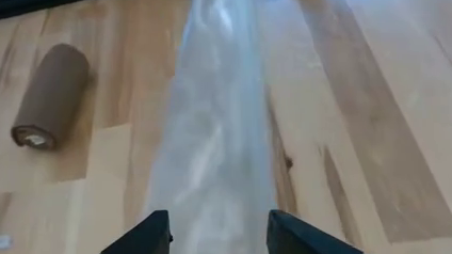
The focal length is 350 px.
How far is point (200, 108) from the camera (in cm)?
31.6
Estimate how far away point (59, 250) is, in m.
0.27
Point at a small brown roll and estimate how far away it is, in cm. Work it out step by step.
Location: (43, 123)
Edges: (28, 89), (77, 108)
Apparent span = √((77 - 28)² + (108 - 89)²) = 53 px
Actual span ≈ 4.8 cm
Depth = focal length × actual span / apparent span = 350 × 4.8 / 53 = 31.7 cm
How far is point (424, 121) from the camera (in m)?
0.26
